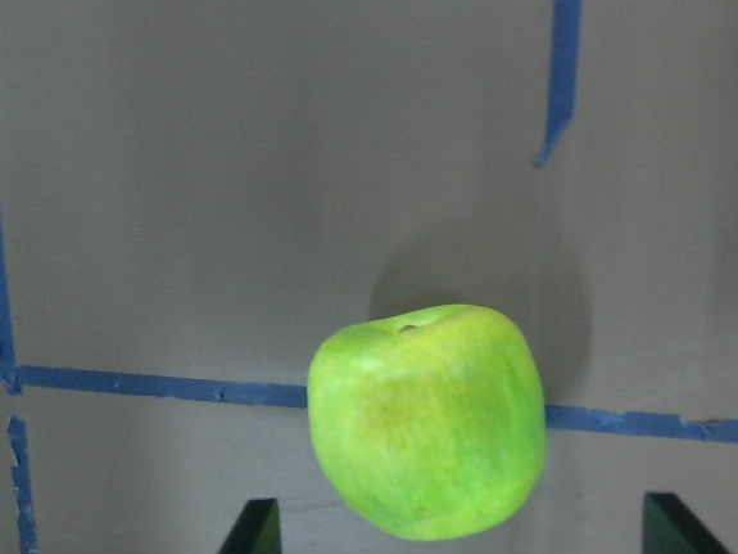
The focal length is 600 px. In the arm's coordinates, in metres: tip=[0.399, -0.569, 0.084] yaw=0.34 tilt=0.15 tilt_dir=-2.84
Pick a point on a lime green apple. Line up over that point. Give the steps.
Lime green apple: pixel (425, 420)
Spot straight below the gripper: (464, 468)
Offset right in the picture ≈ -0.011 m
Offset up in the picture ≈ 0.016 m
Picture right, in the arm's axes = (cos(yaw), sin(yaw)) = (cos(0.34), sin(0.34)) = (0.943, 0.333)
Picture up, in the arm's axes = (-sin(yaw), cos(yaw)) = (-0.333, 0.943)
Move = offset right × picture right + offset up × picture up = -0.011 × (0.943, 0.333) + 0.016 × (-0.333, 0.943) = (-0.016, 0.011) m
Goal = tip + move = (0.399, -0.569) + (-0.016, 0.011) = (0.383, -0.558) m
Distance to move = √((-0.016)² + 0.011²) = 0.019 m
Lined up before moving (within 0.02 m)? 0.019 < 0.02, so yes
